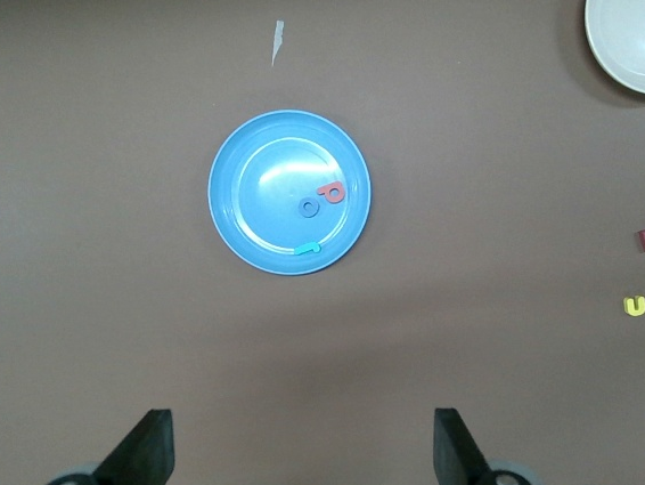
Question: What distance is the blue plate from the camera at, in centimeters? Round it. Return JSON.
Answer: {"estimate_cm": 55}

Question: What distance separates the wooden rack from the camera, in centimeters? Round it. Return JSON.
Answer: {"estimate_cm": null}

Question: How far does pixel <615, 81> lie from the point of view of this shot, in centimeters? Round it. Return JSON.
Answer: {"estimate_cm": 54}

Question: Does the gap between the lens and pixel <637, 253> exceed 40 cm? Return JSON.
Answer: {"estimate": true}

